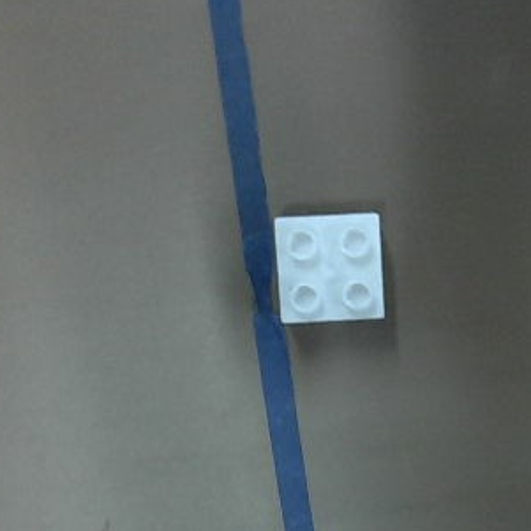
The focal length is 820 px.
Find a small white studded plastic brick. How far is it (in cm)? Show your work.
Pixel: (329, 254)
Endpoints: (327, 215), (332, 319)
Apparent size = √((332 - 327)² + (319 - 215)²) = 104 px
Real size ≈ 3.2 cm
Depth = focal length · real size / apparent size = 820 · 3.2 / 104 = 25.2 cm
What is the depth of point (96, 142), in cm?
26.0
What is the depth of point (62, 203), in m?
0.264
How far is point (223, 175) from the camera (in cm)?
26.3
